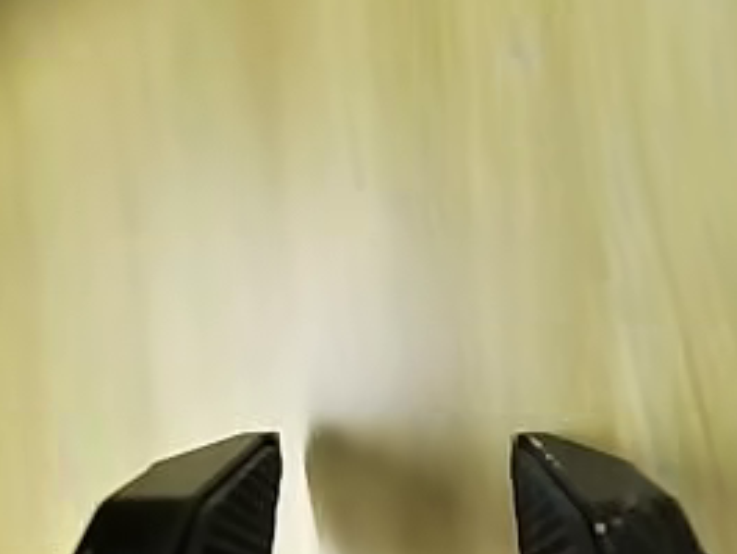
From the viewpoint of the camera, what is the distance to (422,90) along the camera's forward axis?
11.3 cm

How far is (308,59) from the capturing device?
119mm

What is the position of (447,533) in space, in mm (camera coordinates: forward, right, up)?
(106, 10, -34)

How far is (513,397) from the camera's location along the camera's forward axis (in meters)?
0.10

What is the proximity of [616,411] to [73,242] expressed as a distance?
0.280 feet

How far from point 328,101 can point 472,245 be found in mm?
28

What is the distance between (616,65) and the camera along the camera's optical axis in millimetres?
103

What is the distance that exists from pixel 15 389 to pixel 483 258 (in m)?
0.08

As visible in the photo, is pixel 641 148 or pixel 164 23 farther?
pixel 164 23

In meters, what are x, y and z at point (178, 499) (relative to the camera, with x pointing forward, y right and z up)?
(0.073, -0.017, -0.020)

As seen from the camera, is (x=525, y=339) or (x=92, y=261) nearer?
(x=525, y=339)

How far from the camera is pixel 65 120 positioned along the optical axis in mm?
134

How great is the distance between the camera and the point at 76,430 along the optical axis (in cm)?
13.3

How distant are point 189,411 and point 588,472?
0.07m

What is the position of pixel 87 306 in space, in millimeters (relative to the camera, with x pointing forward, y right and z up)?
(132, -43, -5)

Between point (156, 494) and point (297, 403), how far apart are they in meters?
0.04

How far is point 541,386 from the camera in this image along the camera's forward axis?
10.3cm

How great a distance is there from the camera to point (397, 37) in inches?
4.51

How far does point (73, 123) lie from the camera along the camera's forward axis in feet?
0.44

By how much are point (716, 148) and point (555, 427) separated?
0.04 metres
